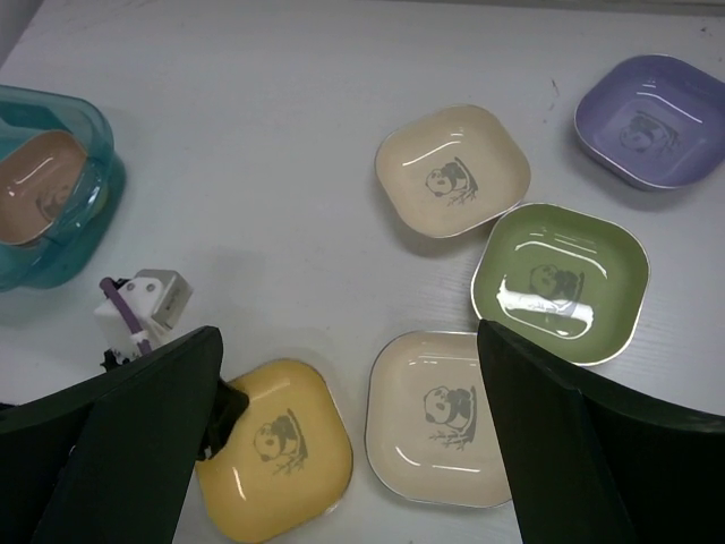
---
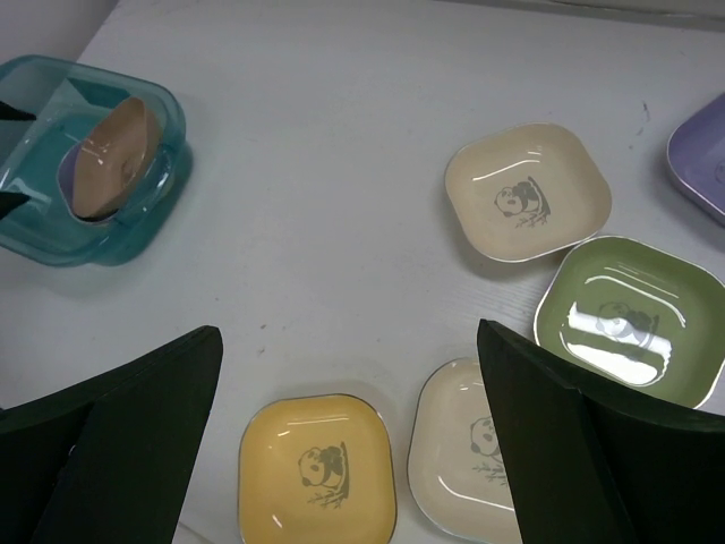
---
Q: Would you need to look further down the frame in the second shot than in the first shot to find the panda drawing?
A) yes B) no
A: B
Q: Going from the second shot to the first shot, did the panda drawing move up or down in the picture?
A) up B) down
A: B
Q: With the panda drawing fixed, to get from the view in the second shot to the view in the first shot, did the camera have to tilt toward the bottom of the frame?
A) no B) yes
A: A
